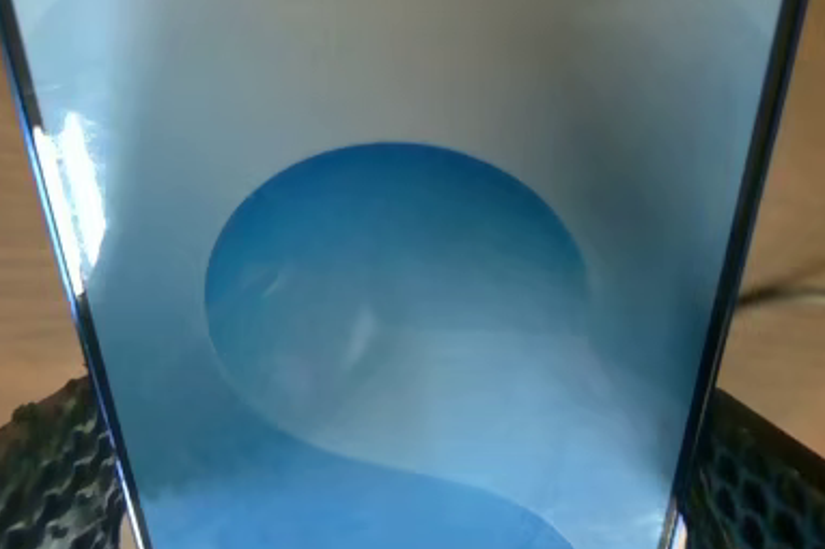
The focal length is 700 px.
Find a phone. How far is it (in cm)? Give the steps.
Position in the image: (399, 57)
Edge pixels: (44, 199), (757, 199)
Apparent size = 757 − 44 = 713 px
True size ≈ 7.5 cm
Depth = focal length × true size / apparent size = 700 × 7.5 / 713 = 7.4 cm
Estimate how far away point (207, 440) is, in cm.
8.6
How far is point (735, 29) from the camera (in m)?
0.066
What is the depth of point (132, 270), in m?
0.077
